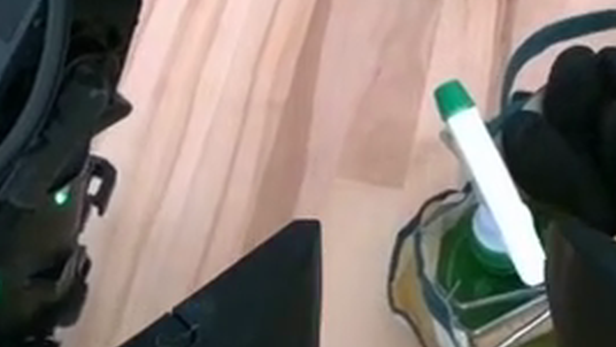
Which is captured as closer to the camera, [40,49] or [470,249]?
[40,49]

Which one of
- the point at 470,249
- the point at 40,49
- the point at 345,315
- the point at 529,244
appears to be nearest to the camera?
the point at 40,49

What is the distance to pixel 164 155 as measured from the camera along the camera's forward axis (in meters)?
0.509

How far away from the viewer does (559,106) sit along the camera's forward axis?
13.81 inches

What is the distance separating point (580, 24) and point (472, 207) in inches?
6.20

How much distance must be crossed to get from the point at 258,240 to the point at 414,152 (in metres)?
0.118

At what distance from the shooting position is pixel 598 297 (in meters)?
0.083

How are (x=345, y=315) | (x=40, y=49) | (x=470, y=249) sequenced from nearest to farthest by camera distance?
(x=40, y=49)
(x=470, y=249)
(x=345, y=315)

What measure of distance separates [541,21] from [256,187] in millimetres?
240

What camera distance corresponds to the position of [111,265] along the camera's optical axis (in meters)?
0.484

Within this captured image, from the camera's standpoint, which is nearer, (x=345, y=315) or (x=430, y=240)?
(x=430, y=240)

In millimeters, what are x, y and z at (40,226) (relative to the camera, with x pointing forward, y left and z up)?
(305, 105, -20)

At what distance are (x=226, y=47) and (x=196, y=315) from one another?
0.474m

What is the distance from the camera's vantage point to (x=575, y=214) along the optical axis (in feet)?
1.240

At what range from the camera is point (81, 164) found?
303mm

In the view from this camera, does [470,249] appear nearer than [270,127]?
Yes

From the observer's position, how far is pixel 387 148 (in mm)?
501

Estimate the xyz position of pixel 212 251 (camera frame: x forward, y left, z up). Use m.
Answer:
(0.483, 0.059, -0.049)

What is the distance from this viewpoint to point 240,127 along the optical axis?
51.4 centimetres

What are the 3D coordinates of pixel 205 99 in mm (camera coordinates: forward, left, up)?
(523, 70, 52)

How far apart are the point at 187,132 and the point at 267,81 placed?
66 millimetres

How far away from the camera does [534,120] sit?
1.128 feet

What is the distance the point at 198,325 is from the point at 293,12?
1.601 feet
